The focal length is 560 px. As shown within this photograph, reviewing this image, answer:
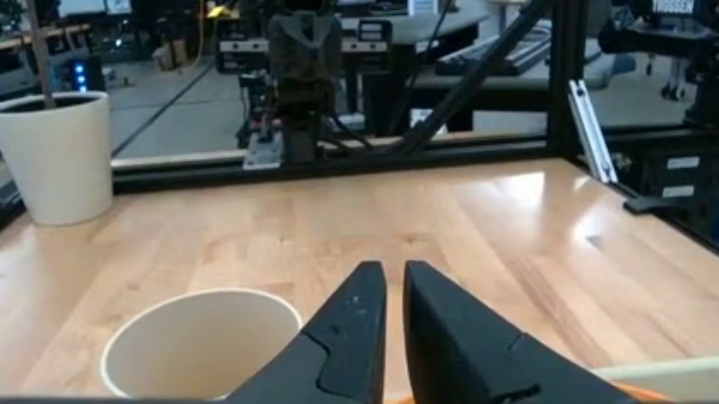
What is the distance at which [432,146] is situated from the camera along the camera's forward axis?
80.6 centimetres

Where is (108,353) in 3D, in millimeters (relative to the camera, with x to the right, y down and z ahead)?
(-104, 63, 225)

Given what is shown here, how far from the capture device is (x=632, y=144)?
0.783 metres

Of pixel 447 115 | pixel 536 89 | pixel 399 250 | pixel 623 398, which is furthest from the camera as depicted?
pixel 536 89

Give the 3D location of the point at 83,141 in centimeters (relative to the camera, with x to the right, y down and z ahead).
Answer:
(-32.3, -7.1, 63.3)

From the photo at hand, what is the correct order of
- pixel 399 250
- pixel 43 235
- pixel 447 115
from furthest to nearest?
pixel 447 115 > pixel 43 235 > pixel 399 250

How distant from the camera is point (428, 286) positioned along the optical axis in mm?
92

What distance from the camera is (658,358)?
0.373 meters

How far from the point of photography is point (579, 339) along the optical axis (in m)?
0.398

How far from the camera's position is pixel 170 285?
50.8 centimetres

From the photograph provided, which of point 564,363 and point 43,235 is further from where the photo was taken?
point 43,235

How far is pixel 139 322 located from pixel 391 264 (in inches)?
11.90

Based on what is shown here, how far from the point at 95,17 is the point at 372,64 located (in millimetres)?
5471

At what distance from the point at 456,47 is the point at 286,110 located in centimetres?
57.2

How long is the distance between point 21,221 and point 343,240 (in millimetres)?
415

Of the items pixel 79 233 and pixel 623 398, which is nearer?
pixel 623 398

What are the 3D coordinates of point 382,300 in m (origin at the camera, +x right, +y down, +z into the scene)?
(0.004, 0.016, 0.088)

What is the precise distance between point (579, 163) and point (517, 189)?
135 mm

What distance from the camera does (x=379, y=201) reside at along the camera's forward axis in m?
0.674

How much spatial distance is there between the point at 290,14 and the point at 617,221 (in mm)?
402

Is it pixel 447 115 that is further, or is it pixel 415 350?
pixel 447 115

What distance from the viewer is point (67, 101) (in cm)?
68.8

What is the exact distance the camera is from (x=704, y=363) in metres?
0.335
